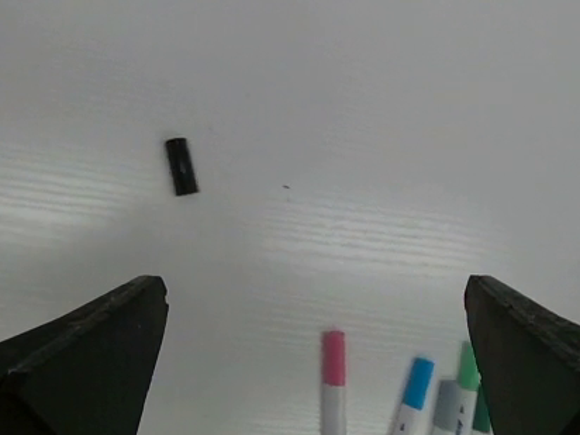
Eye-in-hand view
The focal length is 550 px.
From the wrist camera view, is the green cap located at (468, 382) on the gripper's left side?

Nope.

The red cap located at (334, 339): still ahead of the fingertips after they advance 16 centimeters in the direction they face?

Nope.

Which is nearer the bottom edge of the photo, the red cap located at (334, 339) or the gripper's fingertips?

The red cap located at (334, 339).

